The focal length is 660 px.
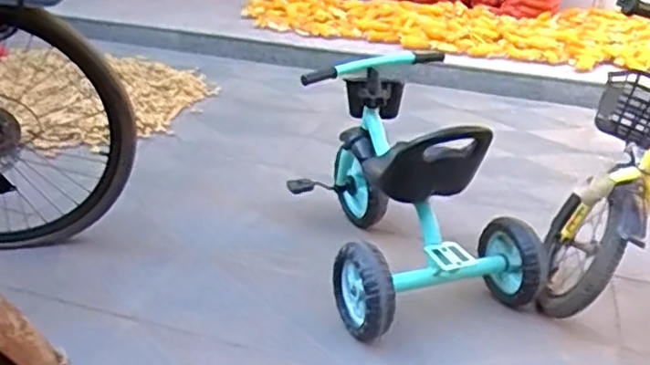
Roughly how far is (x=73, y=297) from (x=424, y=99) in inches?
60.33

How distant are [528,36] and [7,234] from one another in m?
2.12

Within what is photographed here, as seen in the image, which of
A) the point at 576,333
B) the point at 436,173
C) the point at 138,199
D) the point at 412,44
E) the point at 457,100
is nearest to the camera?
the point at 436,173

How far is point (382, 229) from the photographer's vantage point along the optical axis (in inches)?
66.75

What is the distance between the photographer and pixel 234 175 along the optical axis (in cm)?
214.1

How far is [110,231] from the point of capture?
1.58 metres

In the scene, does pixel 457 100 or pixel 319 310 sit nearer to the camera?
pixel 319 310

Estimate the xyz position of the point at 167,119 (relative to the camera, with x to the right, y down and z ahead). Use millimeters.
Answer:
(-531, -211, 2215)

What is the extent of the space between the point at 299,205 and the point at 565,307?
82.8cm

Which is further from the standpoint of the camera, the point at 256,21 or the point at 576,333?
the point at 256,21

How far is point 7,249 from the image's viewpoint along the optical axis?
1547mm

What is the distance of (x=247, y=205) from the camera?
6.484ft

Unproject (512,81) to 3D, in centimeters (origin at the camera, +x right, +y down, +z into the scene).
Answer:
(74.1, -39.9, 259.5)

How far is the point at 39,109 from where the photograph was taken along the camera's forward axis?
1965 mm

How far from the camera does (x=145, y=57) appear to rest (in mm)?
2665

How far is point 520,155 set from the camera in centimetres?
196.2

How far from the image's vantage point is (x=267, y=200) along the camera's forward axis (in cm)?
208.1

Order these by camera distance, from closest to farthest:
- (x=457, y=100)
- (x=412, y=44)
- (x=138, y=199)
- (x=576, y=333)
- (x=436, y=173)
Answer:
(x=436, y=173), (x=576, y=333), (x=138, y=199), (x=457, y=100), (x=412, y=44)

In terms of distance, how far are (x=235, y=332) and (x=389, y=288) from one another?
14.07 inches

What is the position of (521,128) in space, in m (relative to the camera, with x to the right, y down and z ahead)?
(0.704, -0.195, 2.352)

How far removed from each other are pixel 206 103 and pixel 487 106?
3.497 ft

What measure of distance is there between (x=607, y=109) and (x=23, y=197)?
4.394 feet

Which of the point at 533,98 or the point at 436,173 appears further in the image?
the point at 533,98
